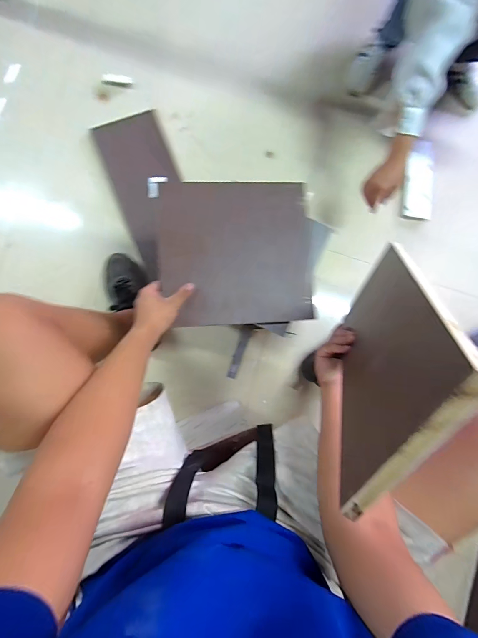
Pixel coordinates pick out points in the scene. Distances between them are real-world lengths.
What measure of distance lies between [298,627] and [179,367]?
0.70 meters

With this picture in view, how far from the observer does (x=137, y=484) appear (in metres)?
0.44

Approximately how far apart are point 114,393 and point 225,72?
4.410ft

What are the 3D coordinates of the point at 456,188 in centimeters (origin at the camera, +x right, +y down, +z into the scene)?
(79.4, -47.7, 114.0)

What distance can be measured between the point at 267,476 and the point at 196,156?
891 mm

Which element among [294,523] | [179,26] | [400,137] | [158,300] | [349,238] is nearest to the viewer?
[294,523]

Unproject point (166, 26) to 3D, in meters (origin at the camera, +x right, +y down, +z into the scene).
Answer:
(-0.259, -1.040, 1.110)

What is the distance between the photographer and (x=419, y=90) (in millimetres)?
682

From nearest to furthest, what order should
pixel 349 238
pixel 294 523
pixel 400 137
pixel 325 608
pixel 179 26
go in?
pixel 325 608 → pixel 294 523 → pixel 400 137 → pixel 349 238 → pixel 179 26

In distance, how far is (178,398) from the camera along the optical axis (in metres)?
0.90

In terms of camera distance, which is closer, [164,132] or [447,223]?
[164,132]

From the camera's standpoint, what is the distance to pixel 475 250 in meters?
1.13

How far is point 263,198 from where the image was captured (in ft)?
2.13

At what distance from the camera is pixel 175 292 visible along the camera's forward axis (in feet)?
1.87

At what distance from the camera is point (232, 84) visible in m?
1.24

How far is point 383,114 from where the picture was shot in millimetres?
778

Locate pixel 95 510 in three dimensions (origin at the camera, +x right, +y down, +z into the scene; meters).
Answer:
(-0.144, 0.192, 0.313)

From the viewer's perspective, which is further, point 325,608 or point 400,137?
point 400,137

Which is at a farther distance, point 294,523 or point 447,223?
point 447,223

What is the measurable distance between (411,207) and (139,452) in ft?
3.38

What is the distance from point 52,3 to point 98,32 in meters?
0.14

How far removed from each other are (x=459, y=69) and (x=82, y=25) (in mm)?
1237

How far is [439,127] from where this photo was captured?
3.699ft
